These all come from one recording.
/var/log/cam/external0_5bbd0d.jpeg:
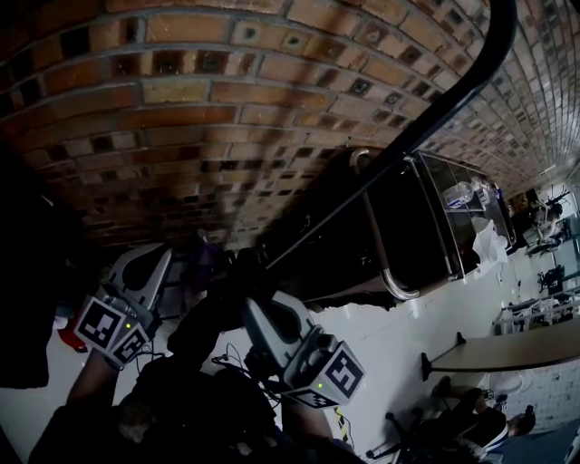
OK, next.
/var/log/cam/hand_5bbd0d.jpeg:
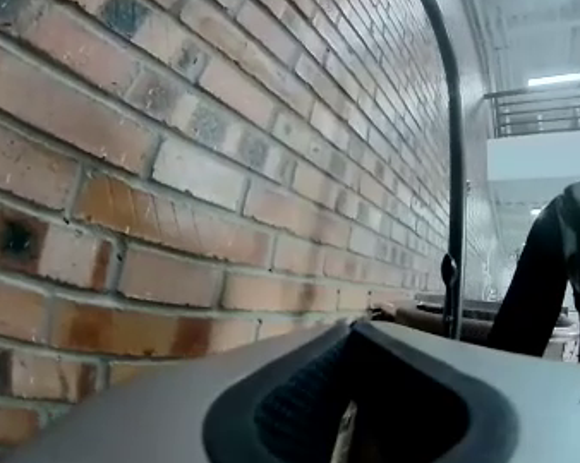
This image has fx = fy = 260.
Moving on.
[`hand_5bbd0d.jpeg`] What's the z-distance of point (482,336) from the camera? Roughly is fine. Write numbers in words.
thirty-eight centimetres
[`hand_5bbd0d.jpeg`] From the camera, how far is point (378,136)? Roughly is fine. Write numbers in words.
sixty centimetres
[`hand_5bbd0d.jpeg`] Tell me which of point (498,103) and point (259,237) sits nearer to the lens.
point (259,237)
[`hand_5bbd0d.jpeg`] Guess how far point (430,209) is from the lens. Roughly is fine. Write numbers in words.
ninety-one centimetres
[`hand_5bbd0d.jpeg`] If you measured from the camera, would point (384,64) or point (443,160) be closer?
point (384,64)
